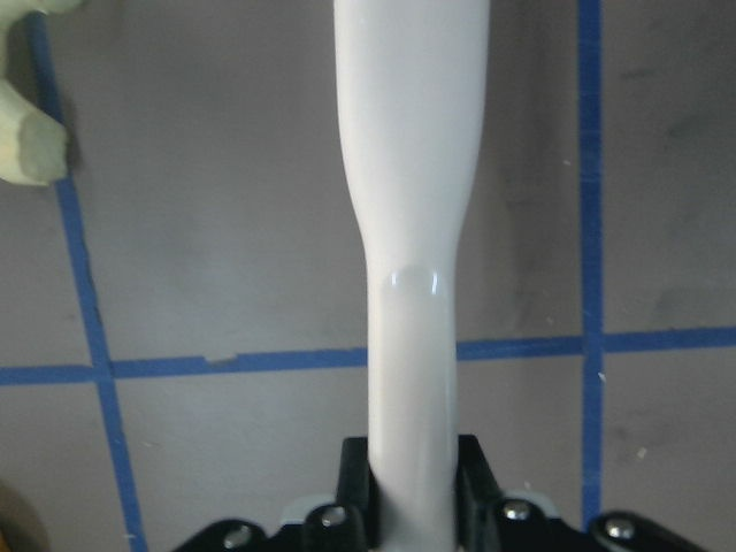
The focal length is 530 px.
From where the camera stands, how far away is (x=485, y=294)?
0.828 feet

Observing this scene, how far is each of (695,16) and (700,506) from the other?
0.234 meters

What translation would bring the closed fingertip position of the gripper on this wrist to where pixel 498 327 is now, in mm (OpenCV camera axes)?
(49, -34, 95)

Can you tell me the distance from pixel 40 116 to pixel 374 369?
0.193 metres

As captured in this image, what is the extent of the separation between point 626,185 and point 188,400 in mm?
234

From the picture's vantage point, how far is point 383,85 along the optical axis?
0.130 metres

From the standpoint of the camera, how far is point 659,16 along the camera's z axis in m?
0.221

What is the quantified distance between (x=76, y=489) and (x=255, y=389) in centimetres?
11.9

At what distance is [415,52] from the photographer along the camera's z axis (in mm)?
128

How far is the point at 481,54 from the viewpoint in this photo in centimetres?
13.6

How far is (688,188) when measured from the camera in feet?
0.776

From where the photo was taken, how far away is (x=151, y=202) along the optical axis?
0.251m

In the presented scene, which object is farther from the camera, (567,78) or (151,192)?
(151,192)

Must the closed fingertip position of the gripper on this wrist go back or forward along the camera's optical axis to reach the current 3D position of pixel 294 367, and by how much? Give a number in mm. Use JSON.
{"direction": "forward", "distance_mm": 105}

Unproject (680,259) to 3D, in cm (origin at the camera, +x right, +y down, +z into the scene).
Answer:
(14.2, -0.8, 24.4)

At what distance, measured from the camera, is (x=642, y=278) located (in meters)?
0.247

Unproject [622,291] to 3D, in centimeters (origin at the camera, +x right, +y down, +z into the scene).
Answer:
(11.8, 0.6, 24.9)

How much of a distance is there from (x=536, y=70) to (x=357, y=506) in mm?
193

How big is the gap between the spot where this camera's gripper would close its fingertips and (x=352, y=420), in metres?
0.113

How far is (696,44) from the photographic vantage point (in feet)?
0.732

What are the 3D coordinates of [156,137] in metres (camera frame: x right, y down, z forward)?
(-0.097, -0.064, 0.244)

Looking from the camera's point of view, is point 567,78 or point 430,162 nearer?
point 430,162

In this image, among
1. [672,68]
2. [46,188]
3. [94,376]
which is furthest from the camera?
[94,376]

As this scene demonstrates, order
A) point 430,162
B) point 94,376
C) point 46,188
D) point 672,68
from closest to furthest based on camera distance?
point 430,162 → point 672,68 → point 46,188 → point 94,376

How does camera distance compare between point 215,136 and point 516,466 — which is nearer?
point 215,136

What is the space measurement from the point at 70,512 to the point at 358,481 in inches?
9.55

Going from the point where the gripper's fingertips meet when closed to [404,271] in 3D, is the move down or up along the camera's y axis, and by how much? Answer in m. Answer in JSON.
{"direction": "up", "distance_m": 0.059}
